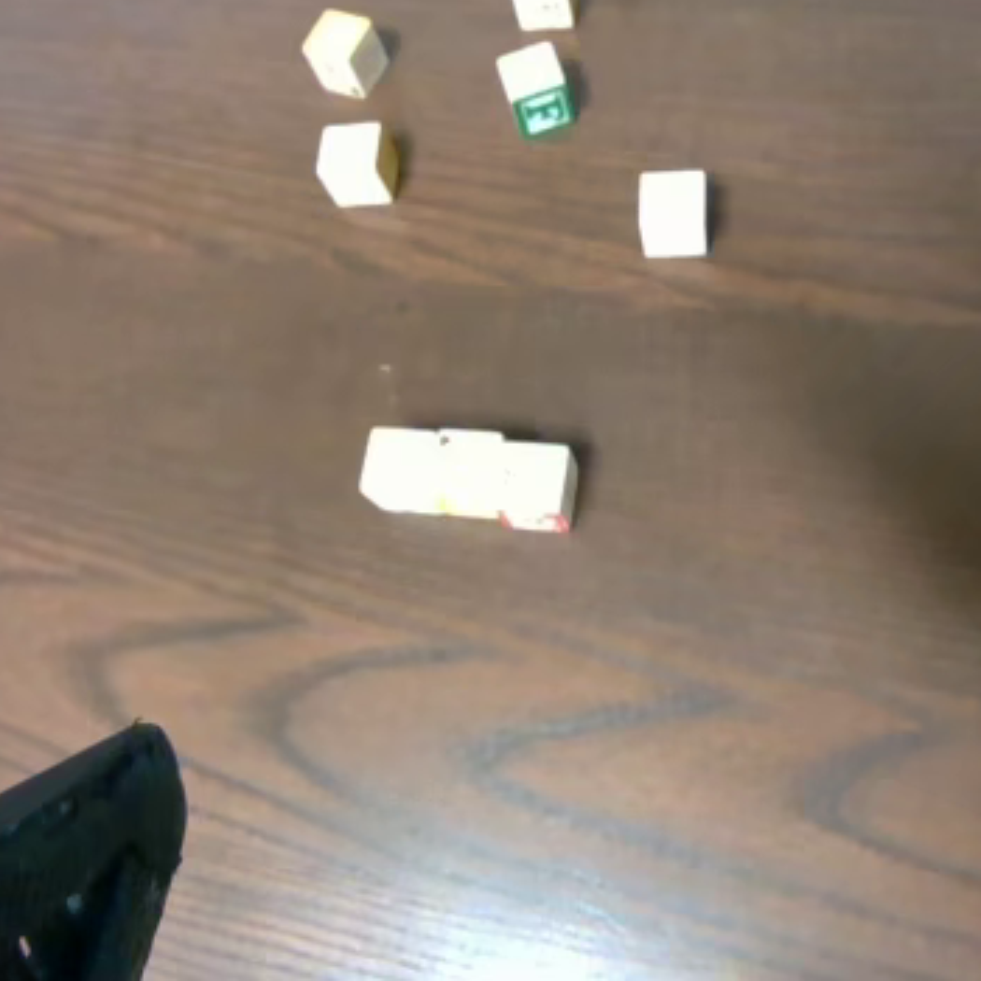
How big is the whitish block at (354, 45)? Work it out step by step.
True size ≈ 4.3 cm
Opposite edges: (319, 81), (375, 25)
Apparent size = √((375 − 319)² + (81 − 25)²) = 79 px
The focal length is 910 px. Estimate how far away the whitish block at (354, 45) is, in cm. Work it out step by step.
Distance = focal length × true size ÷ apparent size = 910 × 4.3 ÷ 79 = 49.5 cm
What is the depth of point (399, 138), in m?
0.497
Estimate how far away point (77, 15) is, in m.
0.566
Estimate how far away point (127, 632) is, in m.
0.418
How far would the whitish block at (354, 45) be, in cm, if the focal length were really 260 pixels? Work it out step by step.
Distance = focal length × true size ÷ apparent size = 260 × 4.3 ÷ 79 = 14.2 cm
